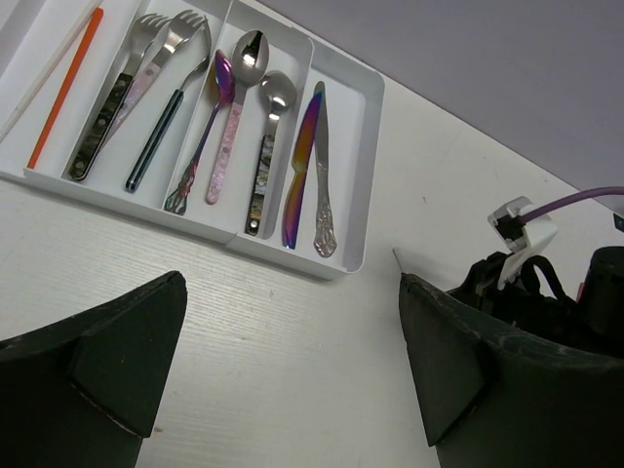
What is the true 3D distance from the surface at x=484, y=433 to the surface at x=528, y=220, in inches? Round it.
12
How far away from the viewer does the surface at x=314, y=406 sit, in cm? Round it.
38
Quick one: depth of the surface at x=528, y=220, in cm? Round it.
33
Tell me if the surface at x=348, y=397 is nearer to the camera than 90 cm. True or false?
true
